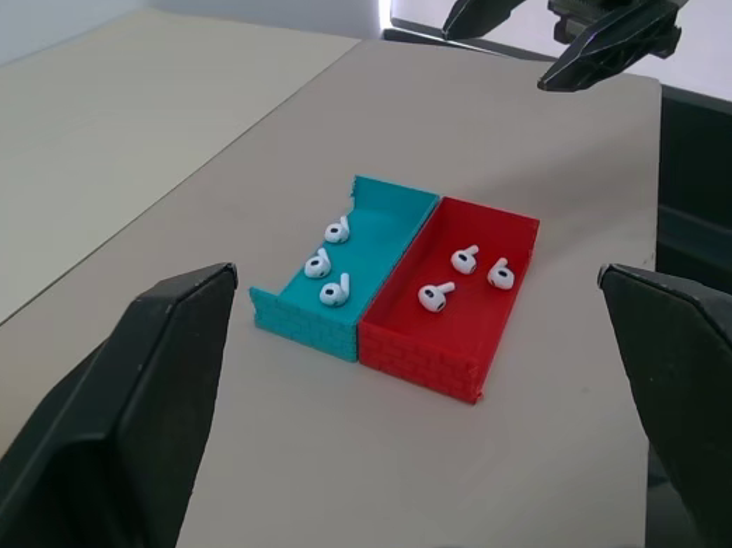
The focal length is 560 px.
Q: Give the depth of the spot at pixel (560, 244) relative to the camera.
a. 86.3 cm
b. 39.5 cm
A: b.
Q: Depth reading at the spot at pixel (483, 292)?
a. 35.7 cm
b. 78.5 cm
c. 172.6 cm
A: a.
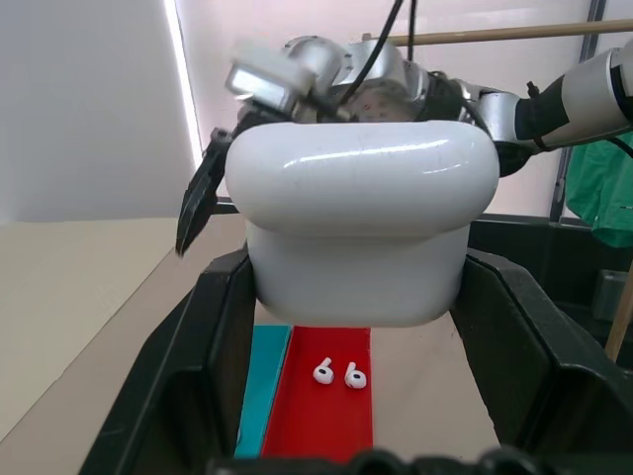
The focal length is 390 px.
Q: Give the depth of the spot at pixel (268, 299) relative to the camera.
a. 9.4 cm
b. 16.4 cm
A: a.
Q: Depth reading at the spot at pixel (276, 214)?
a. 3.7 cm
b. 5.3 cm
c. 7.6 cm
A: c.
